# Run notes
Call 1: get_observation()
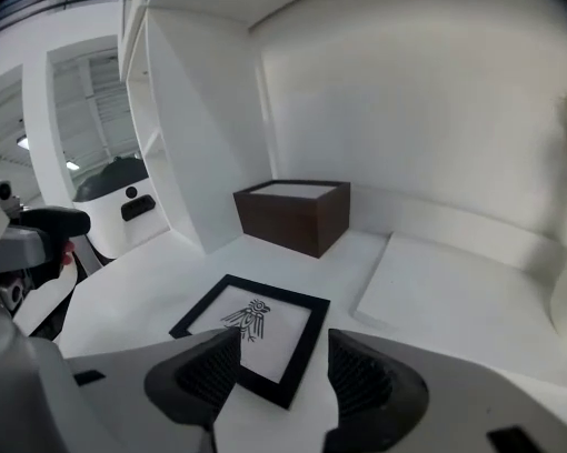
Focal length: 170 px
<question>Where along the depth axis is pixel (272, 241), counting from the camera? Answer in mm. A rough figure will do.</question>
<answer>about 323 millimeters</answer>
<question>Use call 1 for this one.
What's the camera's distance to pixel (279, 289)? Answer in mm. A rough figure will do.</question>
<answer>about 213 millimeters</answer>
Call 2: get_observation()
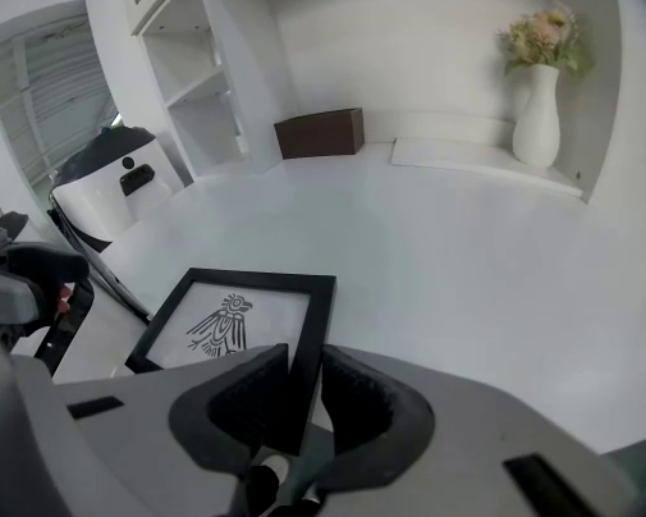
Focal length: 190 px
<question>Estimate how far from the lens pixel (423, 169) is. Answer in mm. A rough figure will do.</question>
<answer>about 311 millimeters</answer>
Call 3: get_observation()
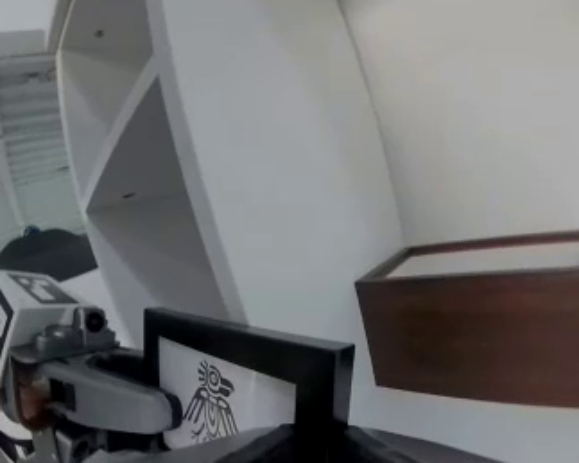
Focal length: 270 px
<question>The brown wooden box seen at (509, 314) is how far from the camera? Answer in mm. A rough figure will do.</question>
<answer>about 125 millimeters</answer>
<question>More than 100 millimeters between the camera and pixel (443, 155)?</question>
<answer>yes</answer>
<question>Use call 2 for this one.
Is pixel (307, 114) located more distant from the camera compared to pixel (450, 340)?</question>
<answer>yes</answer>
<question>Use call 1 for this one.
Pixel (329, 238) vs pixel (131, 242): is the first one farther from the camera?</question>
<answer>no</answer>
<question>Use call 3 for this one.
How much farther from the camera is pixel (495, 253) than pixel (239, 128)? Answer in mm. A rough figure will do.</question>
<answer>about 64 millimeters</answer>
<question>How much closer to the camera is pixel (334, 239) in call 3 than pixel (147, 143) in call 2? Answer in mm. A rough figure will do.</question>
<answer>378 millimeters</answer>
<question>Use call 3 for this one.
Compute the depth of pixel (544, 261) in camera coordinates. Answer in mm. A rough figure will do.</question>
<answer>about 164 millimeters</answer>
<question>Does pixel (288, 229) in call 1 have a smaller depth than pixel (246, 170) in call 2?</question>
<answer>yes</answer>
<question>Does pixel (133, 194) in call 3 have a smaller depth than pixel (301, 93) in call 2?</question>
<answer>yes</answer>
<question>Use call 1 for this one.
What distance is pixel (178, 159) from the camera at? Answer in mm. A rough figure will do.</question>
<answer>about 254 millimeters</answer>
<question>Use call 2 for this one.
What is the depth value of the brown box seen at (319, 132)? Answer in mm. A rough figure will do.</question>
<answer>about 403 millimeters</answer>
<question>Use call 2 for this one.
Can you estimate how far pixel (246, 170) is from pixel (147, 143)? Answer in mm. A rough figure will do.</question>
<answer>about 637 millimeters</answer>
